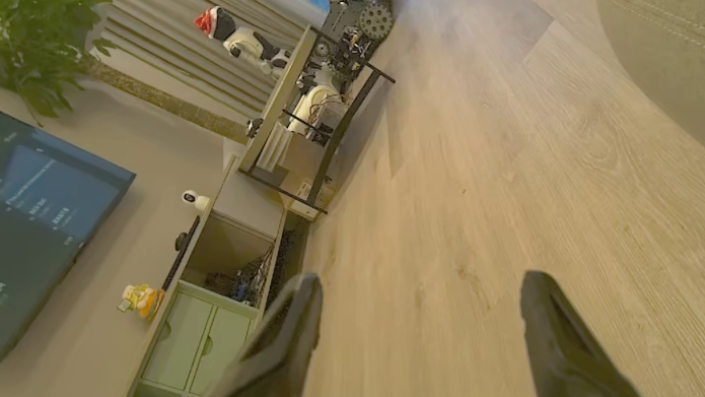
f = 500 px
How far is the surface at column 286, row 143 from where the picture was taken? 2.61 metres.
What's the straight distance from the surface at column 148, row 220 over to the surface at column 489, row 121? 1.99 metres.
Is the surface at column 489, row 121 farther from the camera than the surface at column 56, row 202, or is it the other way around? The surface at column 56, row 202.
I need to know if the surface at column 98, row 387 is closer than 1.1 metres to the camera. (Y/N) N.
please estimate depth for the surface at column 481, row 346 0.90 metres.
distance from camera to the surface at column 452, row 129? 1.51 metres.
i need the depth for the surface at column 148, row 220 2.71 metres.
